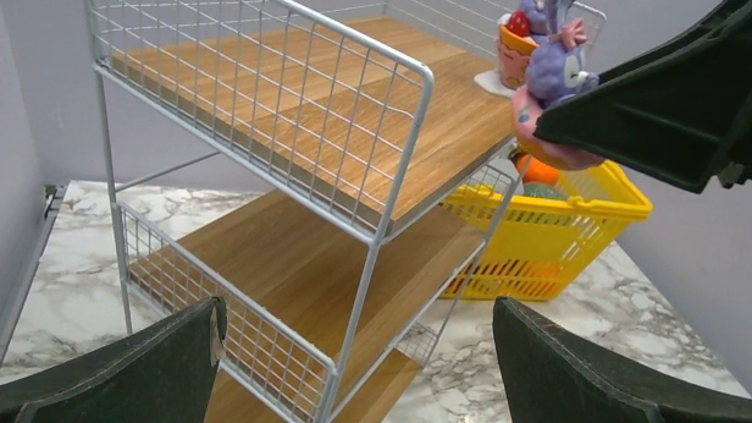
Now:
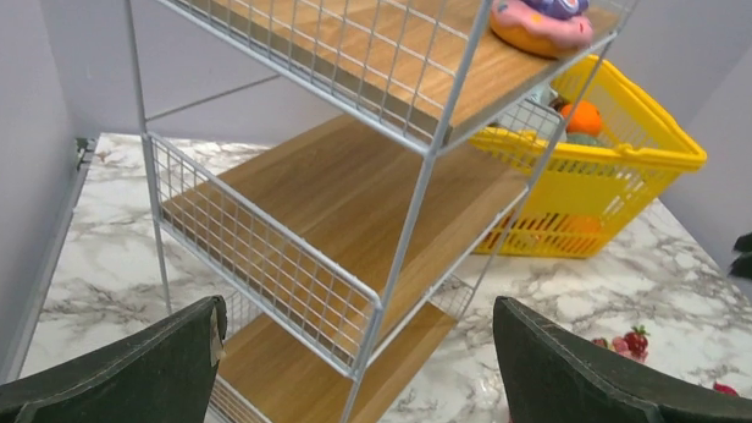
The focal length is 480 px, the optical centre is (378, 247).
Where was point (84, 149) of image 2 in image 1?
[53, 196]
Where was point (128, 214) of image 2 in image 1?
[96, 263]
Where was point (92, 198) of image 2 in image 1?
[58, 247]
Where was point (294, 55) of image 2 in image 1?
[254, 149]
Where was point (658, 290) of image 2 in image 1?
[616, 331]
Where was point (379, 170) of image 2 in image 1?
hidden
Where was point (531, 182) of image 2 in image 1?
[488, 237]
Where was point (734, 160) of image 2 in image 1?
[681, 206]
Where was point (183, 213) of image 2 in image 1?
[150, 276]
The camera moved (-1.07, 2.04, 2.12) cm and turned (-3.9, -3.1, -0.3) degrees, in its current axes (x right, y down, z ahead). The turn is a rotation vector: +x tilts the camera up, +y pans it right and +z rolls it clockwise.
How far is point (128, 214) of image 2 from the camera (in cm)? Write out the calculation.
Same point in image 1: (96, 263)
Lens distortion: small
Without the rotation = (96, 263) rotated by (3.9, 3.1, 0.3) degrees = (130, 229)
Disparity in y = 229 - 214 = 15 px
Pixels from centre = 229 - 247 = -18 px
Depth = (focal length * move down - pixels from centre * move ahead) / disparity = (480 * 2.04 - (-18) * 2.12) / 15 = (979.2 - (-38.16)) / 15 = 1017.36 / 15 = 67.8 cm
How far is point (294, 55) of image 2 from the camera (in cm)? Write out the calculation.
Same point in image 1: (254, 149)
Lens distortion: small
Without the rotation = (254, 149) rotated by (3.9, 3.1, 0.3) degrees = (280, 115)
Disparity in y = 115 - 55 = 60 px
Pixels from centre = 115 - 247 = -132 px
Depth = (focal length * move down - pixels from centre * move ahead) / disparity = (480 * 2.04 - (-132) * 2.12) / 60 = (979.2 - (-279.84)) / 60 = 1259.04 / 60 = 21.0 cm
